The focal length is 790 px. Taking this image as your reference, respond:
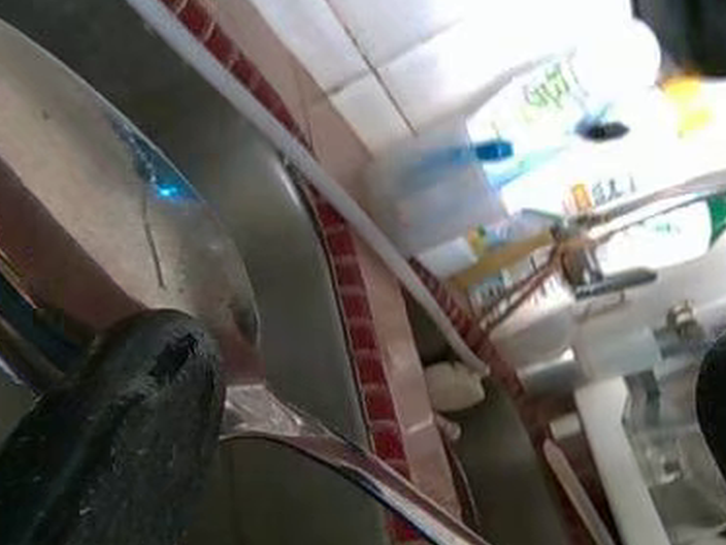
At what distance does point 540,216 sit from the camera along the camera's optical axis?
543 millimetres

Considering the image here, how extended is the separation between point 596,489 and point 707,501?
0.108 metres

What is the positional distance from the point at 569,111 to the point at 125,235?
332mm

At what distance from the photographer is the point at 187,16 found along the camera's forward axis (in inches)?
13.32

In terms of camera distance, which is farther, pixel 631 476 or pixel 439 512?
pixel 631 476

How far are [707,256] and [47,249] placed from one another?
2.373ft

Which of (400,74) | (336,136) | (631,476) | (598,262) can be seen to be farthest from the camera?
(631,476)

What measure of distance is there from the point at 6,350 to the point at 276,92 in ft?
1.007

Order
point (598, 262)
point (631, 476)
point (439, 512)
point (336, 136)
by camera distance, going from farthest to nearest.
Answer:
1. point (631, 476)
2. point (598, 262)
3. point (336, 136)
4. point (439, 512)

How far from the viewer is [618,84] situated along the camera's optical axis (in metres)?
0.405

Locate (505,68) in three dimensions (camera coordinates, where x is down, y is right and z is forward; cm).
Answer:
(-13.6, 9.5, 52.3)

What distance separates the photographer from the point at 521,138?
0.452 metres

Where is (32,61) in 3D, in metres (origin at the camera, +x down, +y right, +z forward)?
(-0.038, -0.060, 0.146)

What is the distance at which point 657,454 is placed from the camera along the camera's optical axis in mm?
778

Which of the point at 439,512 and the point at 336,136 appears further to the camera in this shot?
the point at 336,136

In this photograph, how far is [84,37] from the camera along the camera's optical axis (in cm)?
33.5

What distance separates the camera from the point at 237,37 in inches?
15.14

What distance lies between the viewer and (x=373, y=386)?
37.5 centimetres

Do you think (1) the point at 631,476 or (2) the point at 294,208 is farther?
(1) the point at 631,476

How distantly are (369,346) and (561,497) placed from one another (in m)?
0.476

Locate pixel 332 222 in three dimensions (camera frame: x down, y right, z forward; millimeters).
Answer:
(-27, -16, 425)

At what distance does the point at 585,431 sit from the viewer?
31.79 inches

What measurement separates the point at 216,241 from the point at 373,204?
0.946 feet
